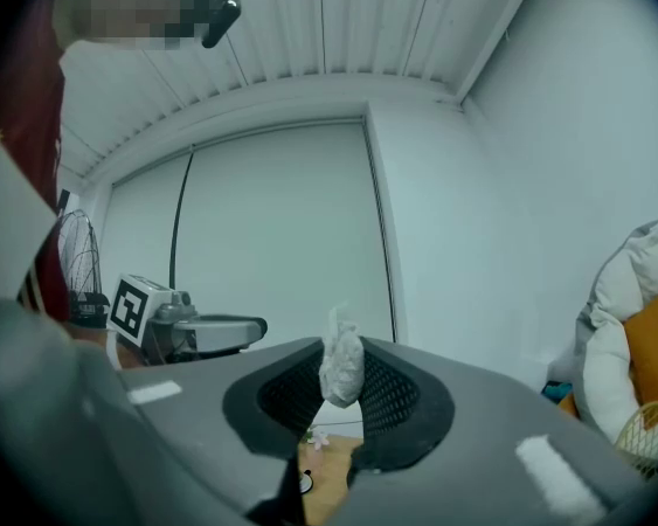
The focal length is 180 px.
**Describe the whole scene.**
A wide-angle view looks past grey gripper jaws pinching a small white item, with pale panels and a ridged white ceiling beyond. A person in dark red is partly visible on the left, near another device with a black-and-white marker. On the right are puffy white cushioning and something orange.

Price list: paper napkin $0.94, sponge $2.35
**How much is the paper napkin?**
The paper napkin costs $0.94.

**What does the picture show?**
A grey gripper holds a small, crumpled white object in a room with white walls.

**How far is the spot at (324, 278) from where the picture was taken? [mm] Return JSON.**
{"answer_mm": 1145}

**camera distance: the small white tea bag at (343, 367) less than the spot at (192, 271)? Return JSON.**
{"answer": true}

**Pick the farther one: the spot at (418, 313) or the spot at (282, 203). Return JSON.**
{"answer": "spot at (282, 203)"}

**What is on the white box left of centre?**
A black-and-white square marker

